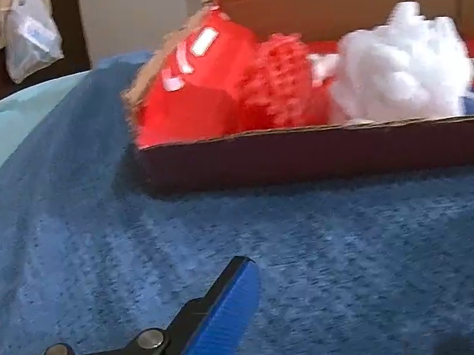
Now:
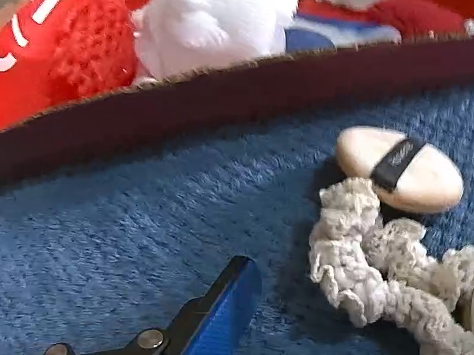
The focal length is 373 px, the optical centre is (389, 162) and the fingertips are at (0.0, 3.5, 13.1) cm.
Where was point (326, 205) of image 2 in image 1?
out of view
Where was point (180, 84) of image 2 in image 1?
[394, 128]
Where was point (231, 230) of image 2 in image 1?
[432, 251]
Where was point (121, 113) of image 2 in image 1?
[331, 144]
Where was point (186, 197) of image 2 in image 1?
[388, 223]
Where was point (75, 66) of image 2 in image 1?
[273, 100]
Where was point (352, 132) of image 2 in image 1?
out of view
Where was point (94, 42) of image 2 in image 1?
[292, 81]
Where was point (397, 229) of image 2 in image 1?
out of view
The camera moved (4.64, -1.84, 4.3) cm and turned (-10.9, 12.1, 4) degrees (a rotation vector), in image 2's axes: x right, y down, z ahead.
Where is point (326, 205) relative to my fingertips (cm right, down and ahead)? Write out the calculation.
Match in image 1: out of view, so can't triangulate
Depth ≈ 11.1 cm
Right of the camera = (x − centre x) × depth / focal length = (326 − 389) × 11.1 / 373 = -1.9 cm
Down from the camera = (y − centre y) × depth / focal length = (205 − 162) × 11.1 / 373 = 1.3 cm
From the fingertips = (right, down, depth) − fingertips = (-1.9, 1.3, 11.1) − (0.0, 3.5, 13.1) = (-1.9, -2.2, -2.0) cm
Between the fingers? no
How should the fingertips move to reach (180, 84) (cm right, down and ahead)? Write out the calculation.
Match in image 1: (394, 128)
Lens distortion: too large to triangulate
Depth ≈ 13.0 cm
Right of the camera ≈ -8.4 cm
Down from the camera ≈ -3.1 cm
From the fingertips = (right, down, depth) − fingertips = (-8.4, -3.1, 13.0) − (0.0, 3.5, 13.1) = (-8.4, -6.6, -0.1) cm
Between the fingers? no
